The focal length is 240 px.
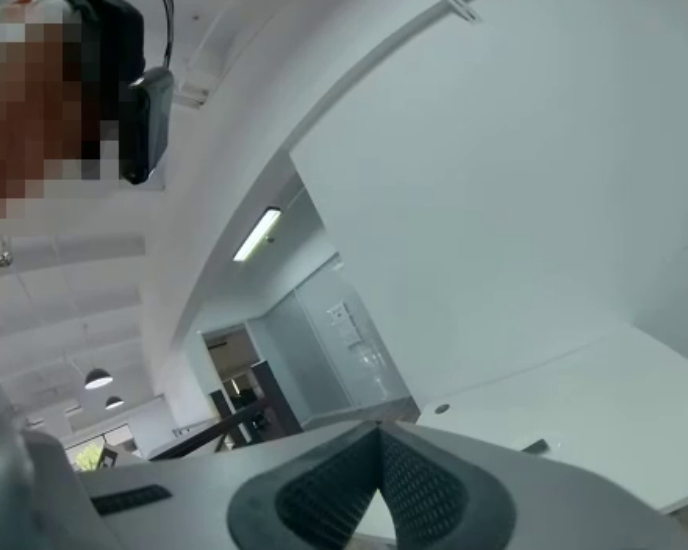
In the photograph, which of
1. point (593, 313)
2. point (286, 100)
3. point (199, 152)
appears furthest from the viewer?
point (199, 152)

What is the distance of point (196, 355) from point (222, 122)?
3879 millimetres

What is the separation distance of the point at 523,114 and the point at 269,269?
4.478 metres

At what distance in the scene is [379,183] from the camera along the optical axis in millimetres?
958

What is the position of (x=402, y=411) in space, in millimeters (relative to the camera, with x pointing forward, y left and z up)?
(3115, -847, -2061)

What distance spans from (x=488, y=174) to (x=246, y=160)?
1383 millimetres

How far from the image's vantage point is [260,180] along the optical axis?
4.604 feet

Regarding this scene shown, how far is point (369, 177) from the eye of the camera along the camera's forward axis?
3.228 ft

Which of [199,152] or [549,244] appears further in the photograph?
[199,152]

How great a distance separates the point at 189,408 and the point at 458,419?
5859 mm

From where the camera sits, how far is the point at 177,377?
14.345ft

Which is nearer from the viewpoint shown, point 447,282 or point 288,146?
point 447,282

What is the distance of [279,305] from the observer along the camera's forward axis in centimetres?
486.3

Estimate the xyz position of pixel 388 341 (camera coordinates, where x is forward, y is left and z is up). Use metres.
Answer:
(0.981, -0.190, -0.288)

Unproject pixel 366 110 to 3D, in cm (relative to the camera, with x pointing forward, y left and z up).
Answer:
(96.7, -8.1, 74.2)

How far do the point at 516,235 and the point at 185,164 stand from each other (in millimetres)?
2781

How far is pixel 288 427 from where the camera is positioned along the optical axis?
1660 millimetres

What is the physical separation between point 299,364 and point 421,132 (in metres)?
4.794

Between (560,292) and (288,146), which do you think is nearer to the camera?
(560,292)

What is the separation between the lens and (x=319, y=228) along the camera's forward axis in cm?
377.6

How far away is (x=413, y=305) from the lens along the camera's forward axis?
90.3 centimetres

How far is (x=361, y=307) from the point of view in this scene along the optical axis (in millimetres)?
3712

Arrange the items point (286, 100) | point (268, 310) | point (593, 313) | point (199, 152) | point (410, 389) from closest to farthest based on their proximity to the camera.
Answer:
point (593, 313) < point (410, 389) < point (286, 100) < point (199, 152) < point (268, 310)
